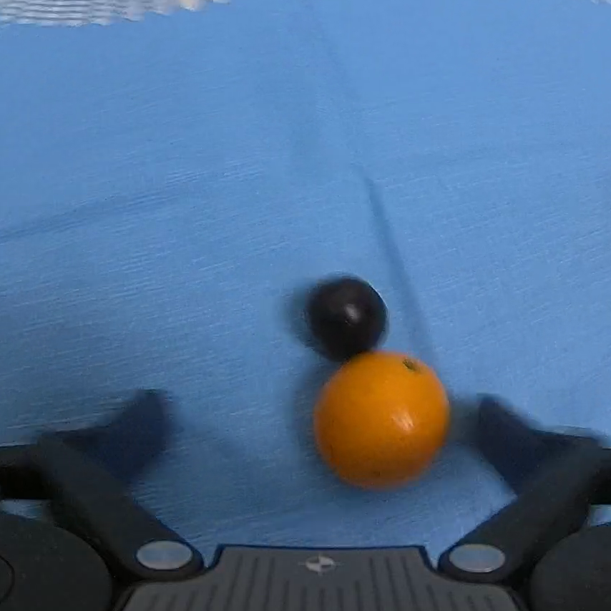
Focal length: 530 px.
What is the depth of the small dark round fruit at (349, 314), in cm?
16.1
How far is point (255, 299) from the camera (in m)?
0.170
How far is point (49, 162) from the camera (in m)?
0.183
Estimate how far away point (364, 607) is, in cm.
4.9
